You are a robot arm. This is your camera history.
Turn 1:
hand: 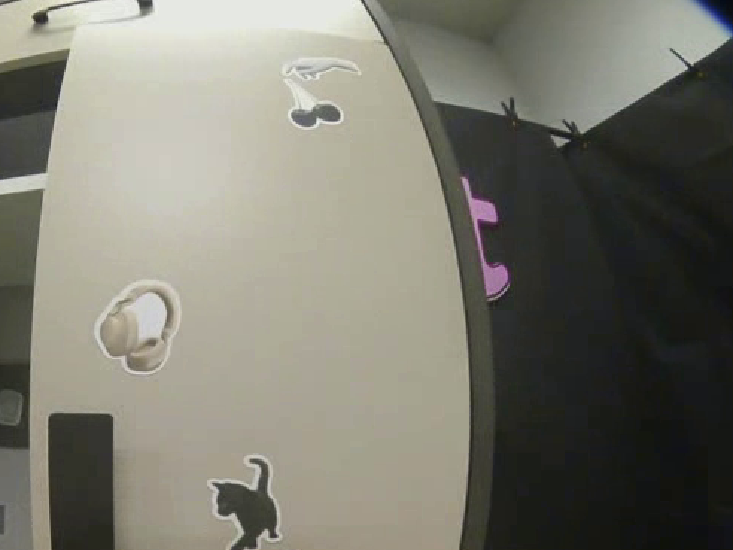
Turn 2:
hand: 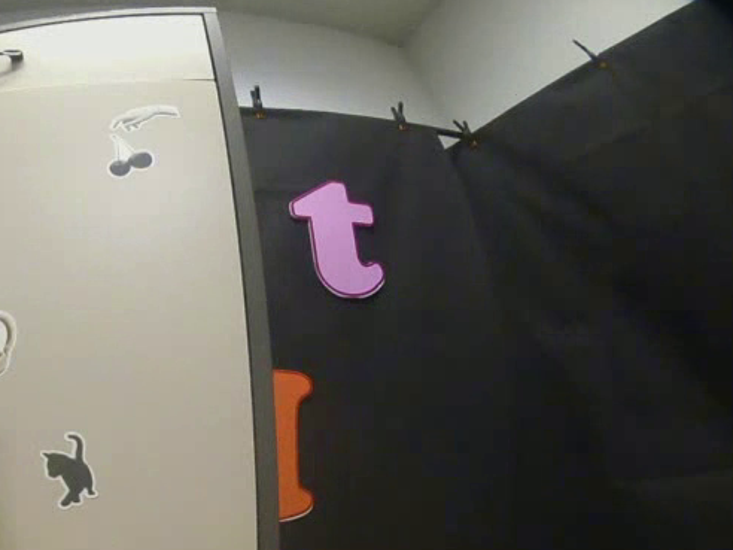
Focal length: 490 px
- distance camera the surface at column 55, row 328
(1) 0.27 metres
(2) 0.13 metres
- 1
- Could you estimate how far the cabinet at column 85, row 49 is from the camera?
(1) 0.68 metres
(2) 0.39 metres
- 2
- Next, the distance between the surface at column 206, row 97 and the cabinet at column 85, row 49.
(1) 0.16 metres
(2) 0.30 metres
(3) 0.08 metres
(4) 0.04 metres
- 1
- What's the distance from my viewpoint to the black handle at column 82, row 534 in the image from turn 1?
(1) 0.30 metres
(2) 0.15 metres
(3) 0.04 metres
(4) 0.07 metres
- 2
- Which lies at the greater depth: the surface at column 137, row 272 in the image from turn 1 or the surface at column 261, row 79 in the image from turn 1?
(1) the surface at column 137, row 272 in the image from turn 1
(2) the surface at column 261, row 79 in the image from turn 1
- 2
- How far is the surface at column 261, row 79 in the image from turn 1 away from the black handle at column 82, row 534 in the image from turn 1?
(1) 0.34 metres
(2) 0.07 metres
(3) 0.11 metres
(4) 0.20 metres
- 1
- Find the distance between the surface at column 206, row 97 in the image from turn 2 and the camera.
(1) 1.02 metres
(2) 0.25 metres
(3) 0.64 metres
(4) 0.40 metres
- 4
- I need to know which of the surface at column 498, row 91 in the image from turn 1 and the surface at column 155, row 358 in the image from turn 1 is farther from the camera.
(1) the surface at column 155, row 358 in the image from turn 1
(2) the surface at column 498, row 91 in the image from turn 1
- 2
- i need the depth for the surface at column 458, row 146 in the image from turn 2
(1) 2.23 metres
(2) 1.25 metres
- 2
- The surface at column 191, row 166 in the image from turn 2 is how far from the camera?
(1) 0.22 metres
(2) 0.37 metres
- 2
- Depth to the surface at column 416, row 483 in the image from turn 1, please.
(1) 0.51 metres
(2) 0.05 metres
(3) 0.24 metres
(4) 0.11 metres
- 3
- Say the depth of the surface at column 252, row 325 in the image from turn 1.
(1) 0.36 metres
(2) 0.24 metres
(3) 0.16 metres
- 2
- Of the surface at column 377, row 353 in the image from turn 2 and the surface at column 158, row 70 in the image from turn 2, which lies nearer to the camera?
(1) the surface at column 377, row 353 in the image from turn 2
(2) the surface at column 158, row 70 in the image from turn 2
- 2
